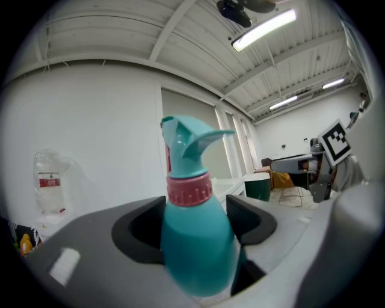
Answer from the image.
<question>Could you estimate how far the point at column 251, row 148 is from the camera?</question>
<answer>3.07 m</answer>
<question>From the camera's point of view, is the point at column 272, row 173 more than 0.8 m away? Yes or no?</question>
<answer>yes</answer>
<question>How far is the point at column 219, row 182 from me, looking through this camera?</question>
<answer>1.22 m</answer>
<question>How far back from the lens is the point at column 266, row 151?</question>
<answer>3.69 m</answer>
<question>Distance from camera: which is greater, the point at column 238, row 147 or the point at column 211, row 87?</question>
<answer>the point at column 238, row 147</answer>
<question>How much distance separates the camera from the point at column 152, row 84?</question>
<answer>1.07 m</answer>
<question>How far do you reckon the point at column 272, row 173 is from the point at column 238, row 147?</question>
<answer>1.18 m</answer>
